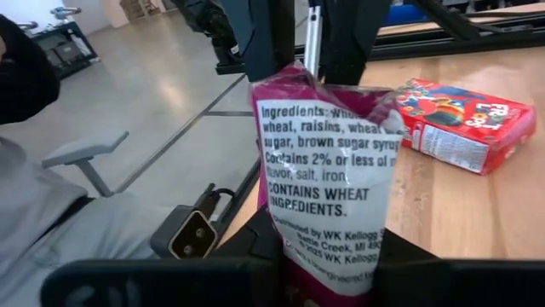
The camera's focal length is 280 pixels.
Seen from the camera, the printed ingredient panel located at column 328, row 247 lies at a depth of 5.6 centimeters.
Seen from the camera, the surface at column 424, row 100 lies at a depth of 30.0 centimeters.
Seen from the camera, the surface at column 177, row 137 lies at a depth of 223.8 centimeters.
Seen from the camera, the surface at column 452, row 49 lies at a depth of 43.5 centimeters.
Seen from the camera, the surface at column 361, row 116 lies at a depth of 5.7 centimeters.
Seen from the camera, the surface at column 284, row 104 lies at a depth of 5.5 centimeters.
